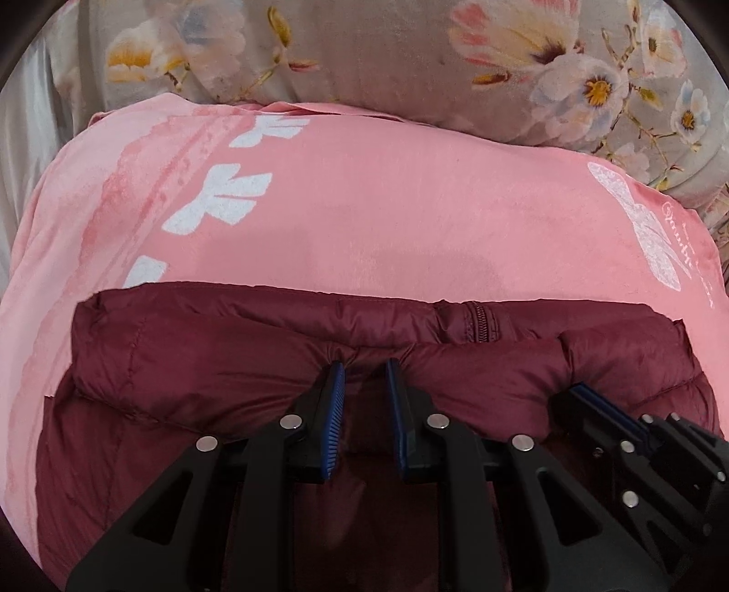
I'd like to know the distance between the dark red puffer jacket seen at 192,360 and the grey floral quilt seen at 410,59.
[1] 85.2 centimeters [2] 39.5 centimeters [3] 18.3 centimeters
2
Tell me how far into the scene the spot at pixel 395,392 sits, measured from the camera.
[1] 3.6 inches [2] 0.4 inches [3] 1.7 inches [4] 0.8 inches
1
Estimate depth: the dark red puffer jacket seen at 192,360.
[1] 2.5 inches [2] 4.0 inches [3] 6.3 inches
2
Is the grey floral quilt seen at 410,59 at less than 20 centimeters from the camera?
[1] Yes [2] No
2
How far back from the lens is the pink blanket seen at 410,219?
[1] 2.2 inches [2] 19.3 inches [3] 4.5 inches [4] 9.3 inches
4
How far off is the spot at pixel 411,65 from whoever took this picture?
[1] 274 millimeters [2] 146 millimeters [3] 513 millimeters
1
